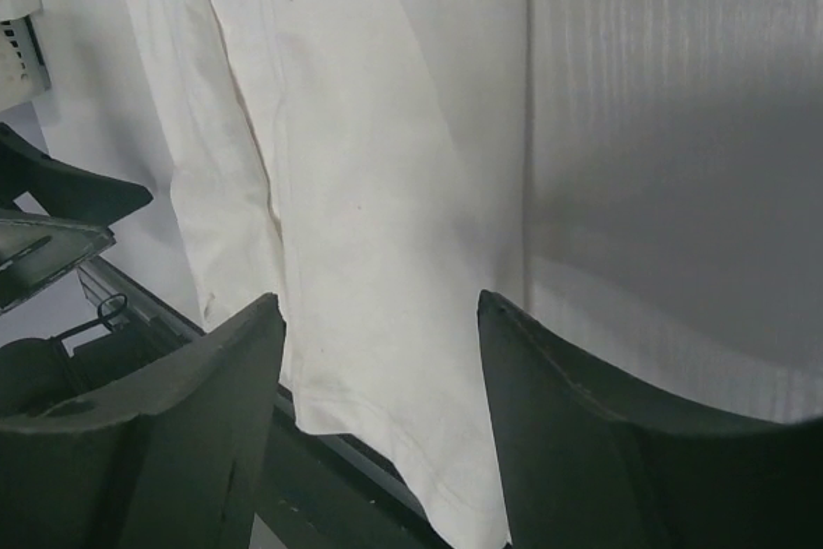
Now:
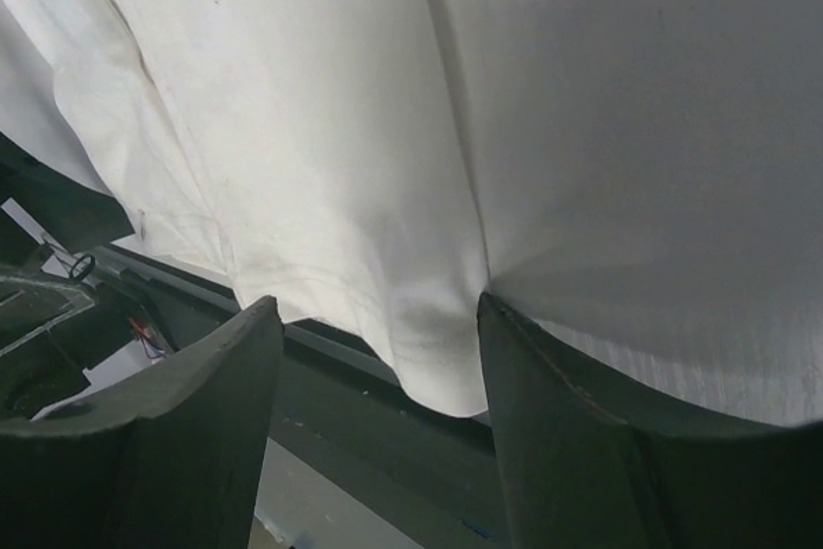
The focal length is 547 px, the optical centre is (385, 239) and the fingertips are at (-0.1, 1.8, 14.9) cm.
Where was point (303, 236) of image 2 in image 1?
[367, 373]
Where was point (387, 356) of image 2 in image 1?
[417, 488]
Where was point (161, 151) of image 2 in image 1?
[260, 268]
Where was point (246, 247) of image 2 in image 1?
[315, 367]
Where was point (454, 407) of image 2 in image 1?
out of view
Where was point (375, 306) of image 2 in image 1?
[416, 447]
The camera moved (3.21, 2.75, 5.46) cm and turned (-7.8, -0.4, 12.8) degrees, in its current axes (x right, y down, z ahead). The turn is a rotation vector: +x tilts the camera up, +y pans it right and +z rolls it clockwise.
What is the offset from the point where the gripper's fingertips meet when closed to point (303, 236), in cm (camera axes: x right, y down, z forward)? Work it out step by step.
In image 1: (367, 373)
Lens distortion: small
With the camera's turn undone = (367, 373) rotated by (7.8, 0.4, -12.8) degrees = (392, 297)
Parallax in x = 392 - 303 = 89 px
Pixels from centre = 392 - 385 = 7 px
Depth = (focal length * move right - pixels from centre * move ahead) / parallax = (547 * 3.21 - 7 * 5.46) / 89 = (1755.87 - 38.22) / 89 = 1717.65 / 89 = 19.3 cm
Right of the camera = (x - centre x) * depth / focal length = (303 - 385) * 19.3 / 547 = -2.9 cm
Down from the camera = (y - centre y) * depth / focal length = (236 - 239) * 19.3 / 547 = -0.1 cm
Offset = (right, down, depth) - fingertips = (-2.9, -0.1, 19.3) - (-0.1, 1.8, 14.9) = (-2.8, -1.9, 4.4) cm
Would closing now pinch that exact spot? no
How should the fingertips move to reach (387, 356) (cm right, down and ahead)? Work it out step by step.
In image 1: (417, 488)
Lens distortion: small
With the camera's turn undone = (417, 488) rotated by (7.8, 0.4, -12.8) degrees = (463, 391)
Parallax in x = 463 - 387 = 76 px
Pixels from centre = 463 - 385 = 78 px
Depth = (focal length * move right - pixels from centre * move ahead) / parallax = (547 * 3.21 - 78 * 5.46) / 76 = (1755.87 - 425.88) / 76 = 1329.99 / 76 = 17.5 cm
Right of the camera = (x - centre x) * depth / focal length = (387 - 385) * 17.5 / 547 = 0.1 cm
Down from the camera = (y - centre y) * depth / focal length = (356 - 239) * 17.5 / 547 = 3.7 cm
Offset = (right, down, depth) - fingertips = (0.1, 3.7, 17.5) - (-0.1, 1.8, 14.9) = (0.2, 1.9, 2.6) cm
Would closing now pinch that exact spot? no
